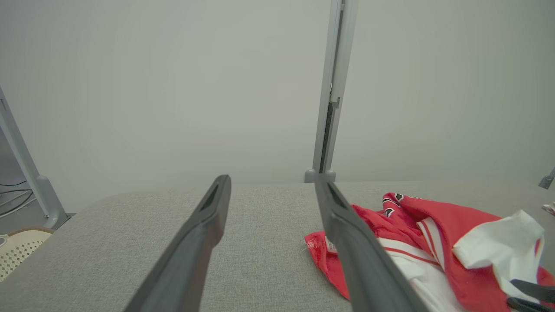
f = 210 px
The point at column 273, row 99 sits 67.2 cm from the camera.
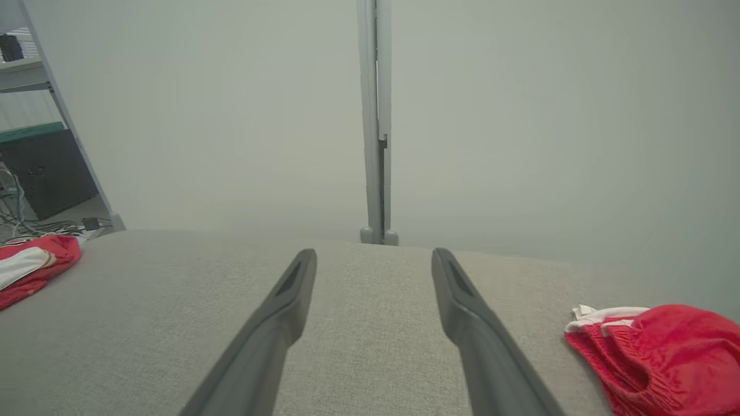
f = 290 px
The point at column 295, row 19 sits 62.8 cm from the camera.
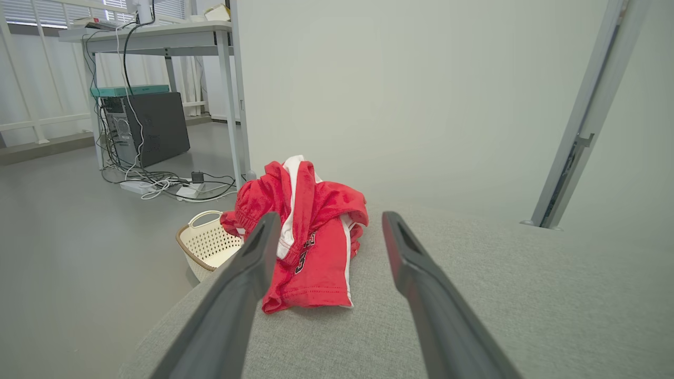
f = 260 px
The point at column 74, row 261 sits 86.8 cm from the camera.
